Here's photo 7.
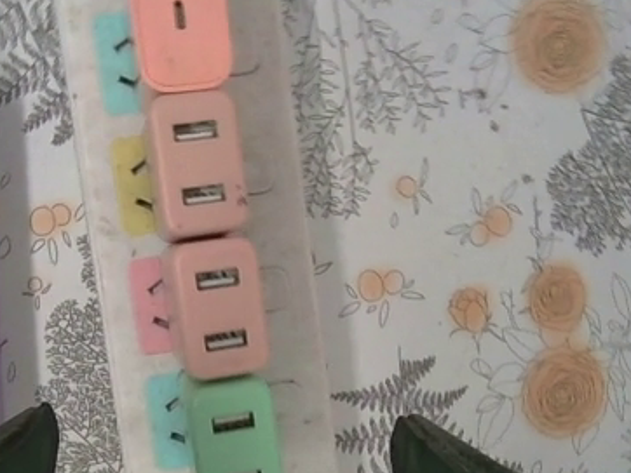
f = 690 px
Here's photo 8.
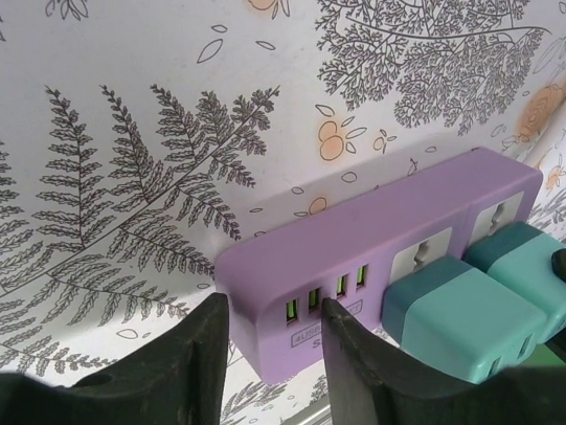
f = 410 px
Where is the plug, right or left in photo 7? left
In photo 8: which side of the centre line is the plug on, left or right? right
